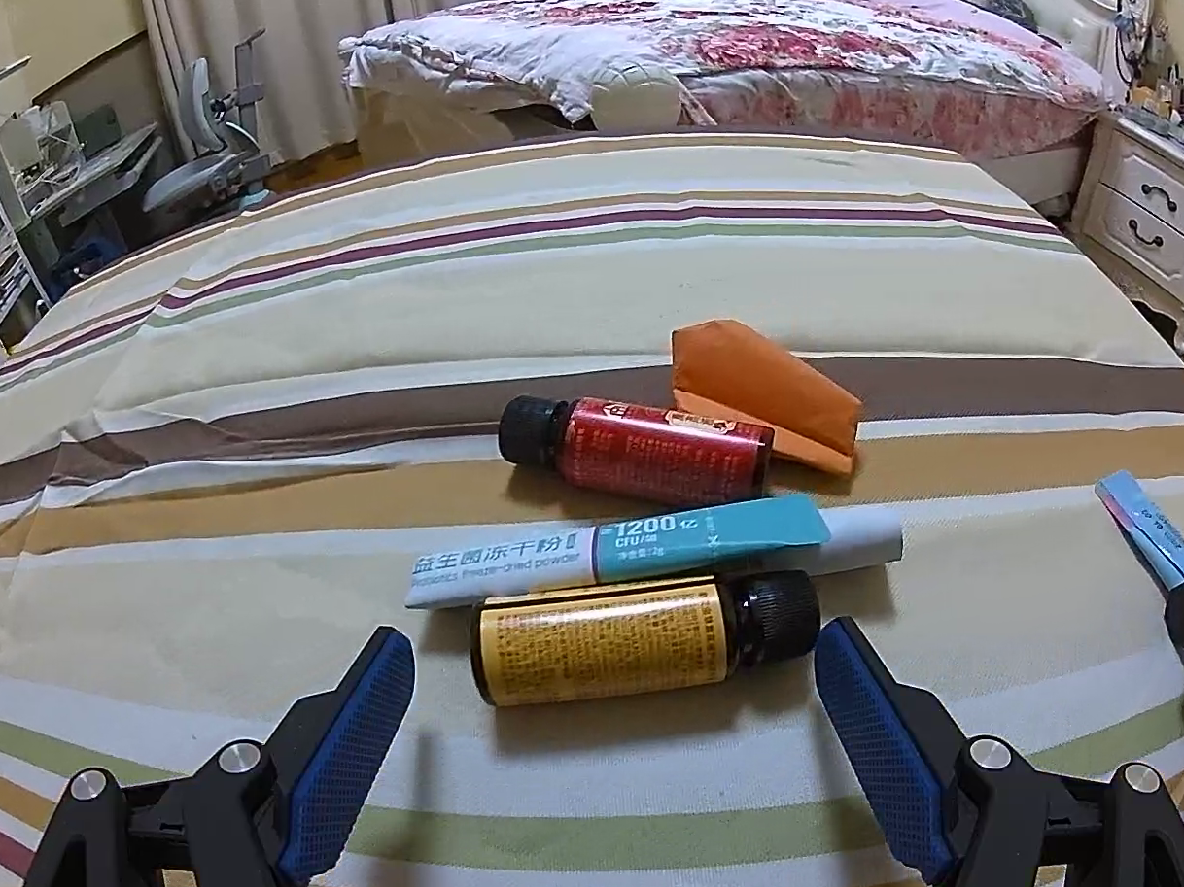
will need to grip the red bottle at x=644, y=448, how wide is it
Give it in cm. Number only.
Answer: 2.3
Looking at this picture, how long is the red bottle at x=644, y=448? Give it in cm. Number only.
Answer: 7.1
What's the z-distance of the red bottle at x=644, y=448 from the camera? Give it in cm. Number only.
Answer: 14.5
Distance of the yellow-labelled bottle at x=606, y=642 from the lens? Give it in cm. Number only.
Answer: 11.2
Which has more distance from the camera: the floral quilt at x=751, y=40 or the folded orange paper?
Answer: floral quilt
